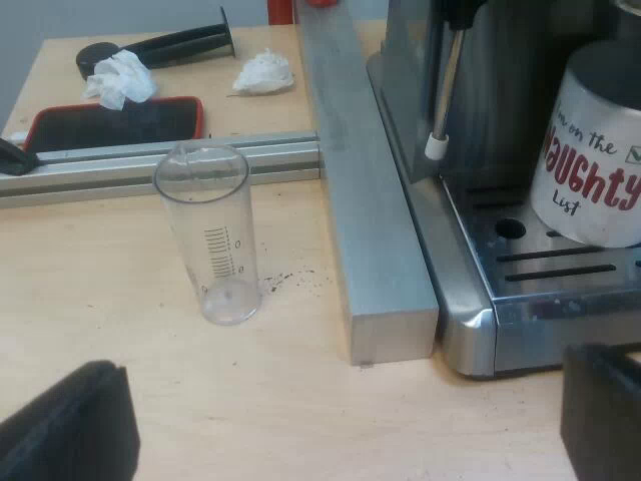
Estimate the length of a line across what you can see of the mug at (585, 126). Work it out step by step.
Actual size ≈ 11.2 cm
Endpoints: (585, 46), (585, 244)
Apparent size = 244 - 46 = 198 px
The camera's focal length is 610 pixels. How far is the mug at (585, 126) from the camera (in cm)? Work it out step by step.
Distance from the camera = focal length × actual size / apparent size = 610 × 11.2 / 198 = 34.5 cm
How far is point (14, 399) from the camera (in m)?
0.362
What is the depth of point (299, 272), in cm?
42.6
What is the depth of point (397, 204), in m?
0.401
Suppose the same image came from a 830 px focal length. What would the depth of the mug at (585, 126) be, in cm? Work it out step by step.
Distance from the camera = focal length × actual size / apparent size = 830 × 11.2 / 198 = 46.9 cm
